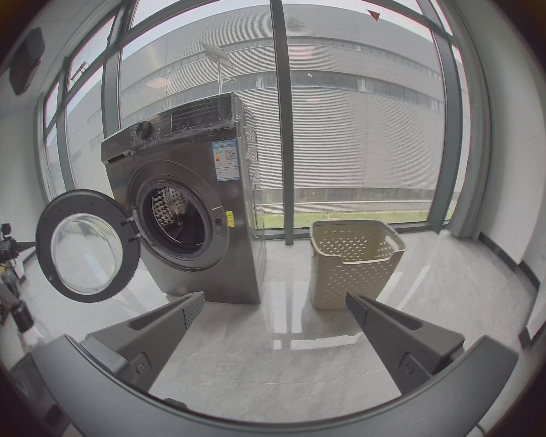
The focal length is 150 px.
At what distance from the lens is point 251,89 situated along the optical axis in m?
0.799

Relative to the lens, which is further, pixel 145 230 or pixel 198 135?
pixel 145 230

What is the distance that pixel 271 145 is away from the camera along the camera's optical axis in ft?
3.139

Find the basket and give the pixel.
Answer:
[353,262]

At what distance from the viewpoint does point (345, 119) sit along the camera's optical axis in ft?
2.691

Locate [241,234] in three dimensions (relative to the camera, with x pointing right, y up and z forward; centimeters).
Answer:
(-10.4, -5.1, 49.1)

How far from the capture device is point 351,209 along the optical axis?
3.645ft

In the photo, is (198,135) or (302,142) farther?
(302,142)

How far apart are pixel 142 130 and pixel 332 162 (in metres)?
1.020

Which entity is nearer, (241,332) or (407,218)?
(241,332)

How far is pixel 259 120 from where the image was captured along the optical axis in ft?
2.936

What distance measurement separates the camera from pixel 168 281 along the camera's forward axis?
2.120 ft

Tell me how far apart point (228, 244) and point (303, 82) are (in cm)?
99.2

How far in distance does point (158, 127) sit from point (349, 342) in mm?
1017

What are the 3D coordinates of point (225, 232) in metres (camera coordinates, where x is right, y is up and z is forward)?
(-0.160, -0.048, 0.496)

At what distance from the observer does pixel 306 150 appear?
0.926 metres

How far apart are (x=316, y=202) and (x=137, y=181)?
1046mm

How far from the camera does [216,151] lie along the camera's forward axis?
377 millimetres
